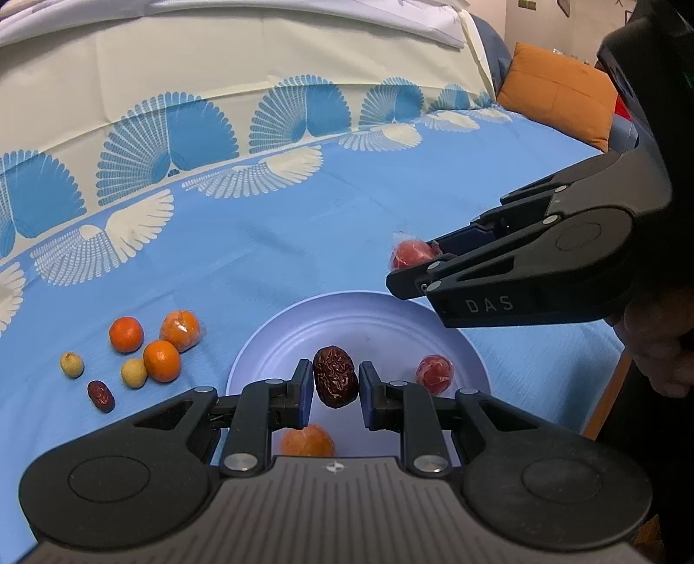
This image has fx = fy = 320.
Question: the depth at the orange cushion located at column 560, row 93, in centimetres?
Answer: 90.7 centimetres.

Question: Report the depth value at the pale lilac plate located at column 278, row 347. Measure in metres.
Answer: 0.268 metres.

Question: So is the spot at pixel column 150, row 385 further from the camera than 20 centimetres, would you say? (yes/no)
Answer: Yes.

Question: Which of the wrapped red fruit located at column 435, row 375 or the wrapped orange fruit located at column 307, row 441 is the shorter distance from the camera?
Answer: The wrapped orange fruit.

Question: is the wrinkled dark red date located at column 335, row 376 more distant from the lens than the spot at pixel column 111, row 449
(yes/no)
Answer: Yes.

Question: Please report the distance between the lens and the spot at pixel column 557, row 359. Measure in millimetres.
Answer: 257 millimetres.

